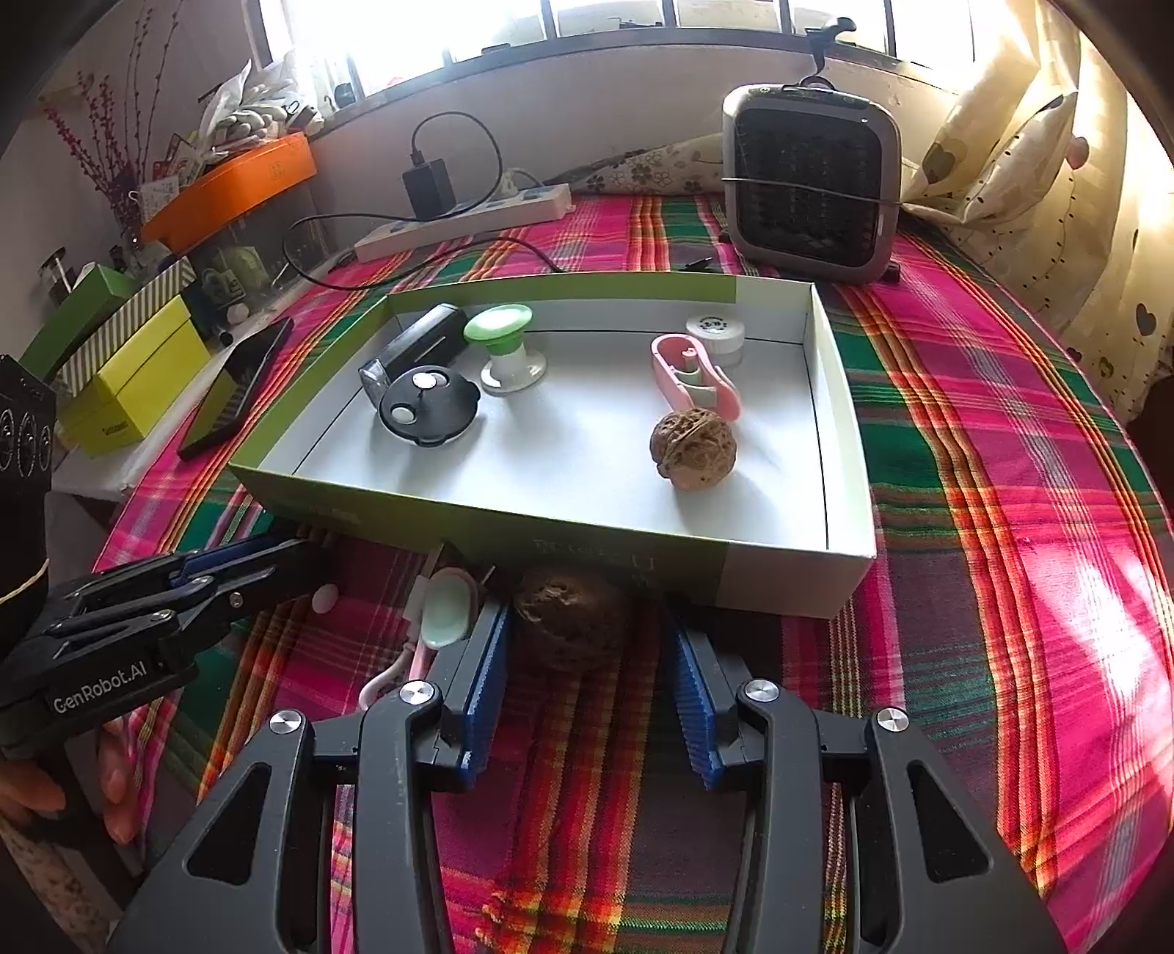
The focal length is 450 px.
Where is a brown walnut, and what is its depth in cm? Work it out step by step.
Pixel: (573, 624)
Opposite edges: (514, 606), (625, 634)
Size in pixels = √((625 − 514)² + (634 − 606)²) = 114 px
Real size ≈ 2.9 cm
Depth = focal length × real size / size in pixels = 450 × 2.9 / 114 = 11.4 cm
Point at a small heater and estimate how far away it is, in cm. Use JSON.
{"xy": [811, 184], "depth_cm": 20.2}
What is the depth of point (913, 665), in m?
0.101
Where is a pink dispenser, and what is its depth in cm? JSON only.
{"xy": [694, 375], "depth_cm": 17.2}
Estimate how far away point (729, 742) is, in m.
0.068
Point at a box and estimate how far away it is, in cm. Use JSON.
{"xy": [844, 441], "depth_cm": 12.4}
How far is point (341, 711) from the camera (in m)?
0.120
